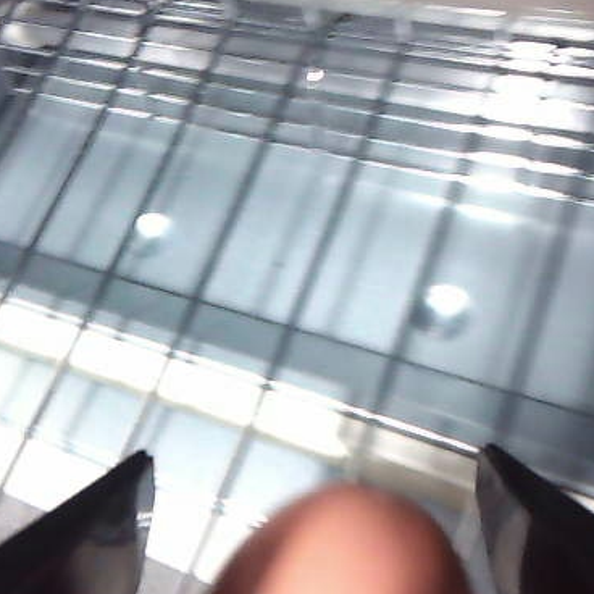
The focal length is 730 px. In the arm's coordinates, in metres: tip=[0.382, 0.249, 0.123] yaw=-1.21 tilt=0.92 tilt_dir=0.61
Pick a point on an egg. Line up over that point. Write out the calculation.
Egg: pixel (334, 591)
Where the gripper would land: (324, 474)
Error right in the picture ≈ 0.005 m
Error up in the picture ≈ -0.020 m
Picture right, in the arm's axes = (cos(yaw), sin(yaw)) = (cos(-1.21), sin(-1.21)) = (0.353, -0.936)
Picture up, in the arm's axes = (-sin(yaw), cos(yaw)) = (0.936, 0.353)
Move = error right · picture right + error up · picture up = 0.005 · (0.353, -0.936) + (-0.020) · (0.936, 0.353) = (-0.017, -0.012) m
Target = tip + move = (0.382, 0.249) + (-0.017, -0.012) = (0.365, 0.237) m
Distance to move = √((-0.017)² + (-0.012)²) = 0.021 m
Already lined up (within 0.02 m)? 0.021 ≥ 0.02, so no
